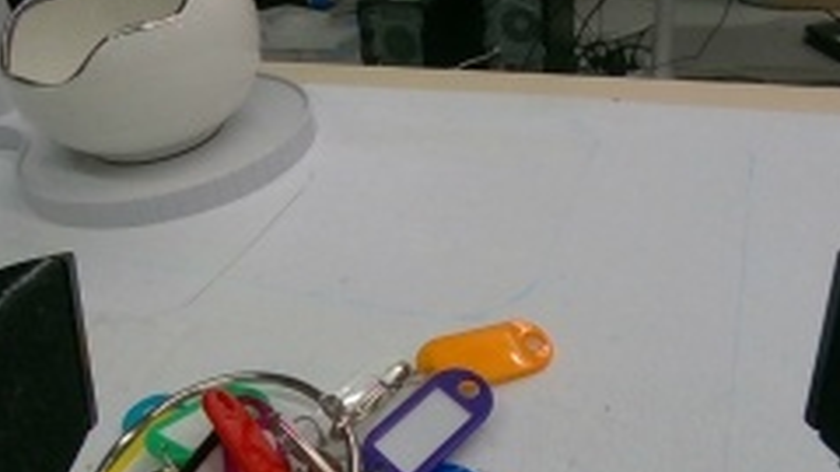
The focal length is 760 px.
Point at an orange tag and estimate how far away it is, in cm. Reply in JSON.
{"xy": [505, 351], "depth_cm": 25.6}
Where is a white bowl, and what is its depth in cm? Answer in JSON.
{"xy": [127, 47], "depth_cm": 34.0}
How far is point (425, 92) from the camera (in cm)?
46.2
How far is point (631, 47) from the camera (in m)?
2.090
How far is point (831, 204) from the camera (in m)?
0.310
